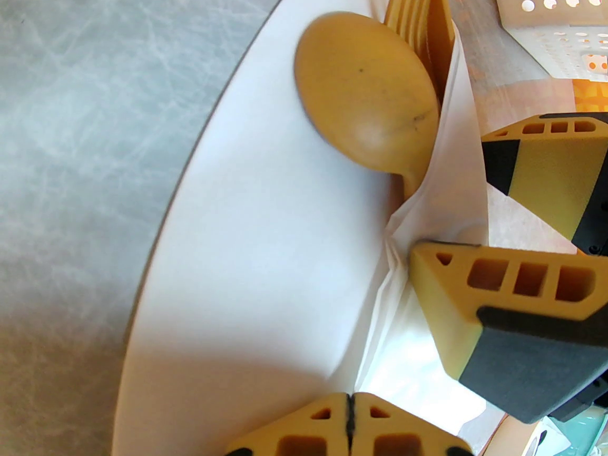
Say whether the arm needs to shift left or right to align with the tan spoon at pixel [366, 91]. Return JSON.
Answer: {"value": "right"}
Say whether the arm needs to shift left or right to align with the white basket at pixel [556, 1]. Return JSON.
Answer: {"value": "right"}
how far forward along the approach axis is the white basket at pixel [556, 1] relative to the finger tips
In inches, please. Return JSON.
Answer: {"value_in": 4.8}
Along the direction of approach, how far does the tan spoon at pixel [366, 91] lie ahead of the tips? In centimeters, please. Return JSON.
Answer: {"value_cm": 1.8}
